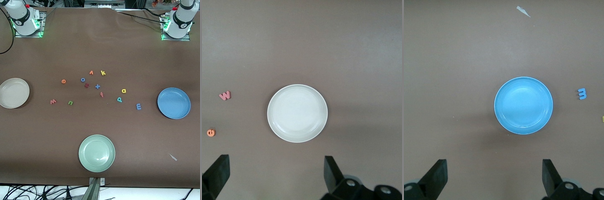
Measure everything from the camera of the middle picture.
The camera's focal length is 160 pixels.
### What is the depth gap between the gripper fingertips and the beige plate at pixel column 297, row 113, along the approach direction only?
38.4 centimeters.

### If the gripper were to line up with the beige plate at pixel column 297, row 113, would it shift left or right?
Right.

